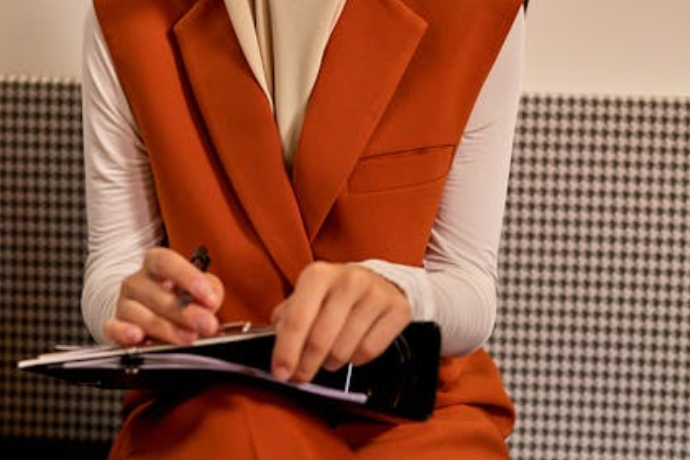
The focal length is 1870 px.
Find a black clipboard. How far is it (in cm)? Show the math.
Position in the image: (252, 365)
Endpoints: (22, 362), (436, 378)
Apparent size = √((436 − 22)² + (378 − 362)²) = 414 px
Real size ≈ 34.3 cm
Distance from the camera = focal length × real size / apparent size = 1870 × 34.3 / 414 = 154.9 cm
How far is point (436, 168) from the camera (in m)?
1.752
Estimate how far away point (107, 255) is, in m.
1.811
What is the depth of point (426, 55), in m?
1.759
